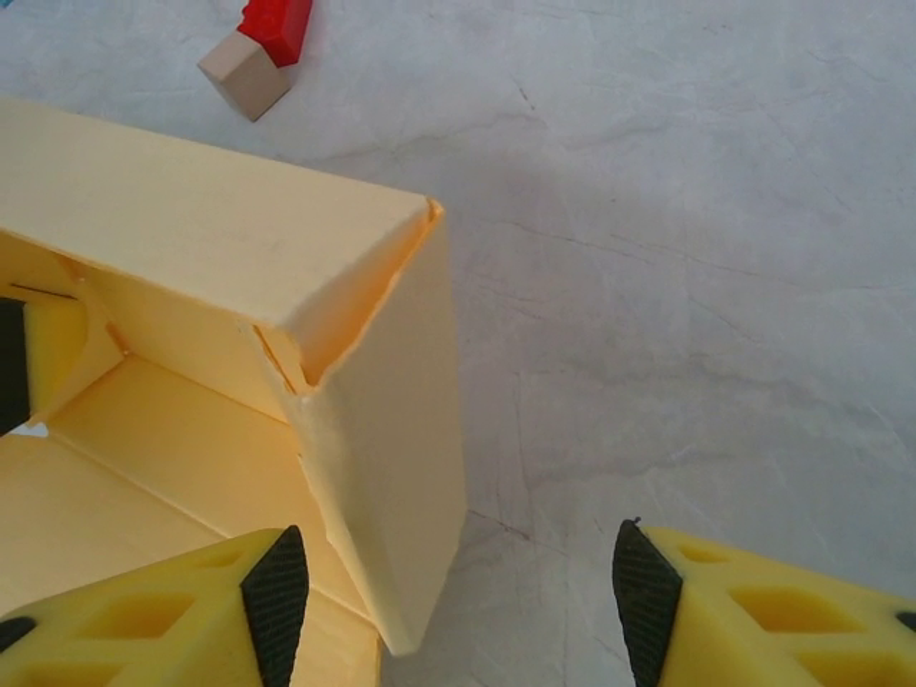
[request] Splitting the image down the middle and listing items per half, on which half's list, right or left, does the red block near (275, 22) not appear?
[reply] Right.
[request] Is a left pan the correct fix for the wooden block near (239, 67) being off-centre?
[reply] Yes.
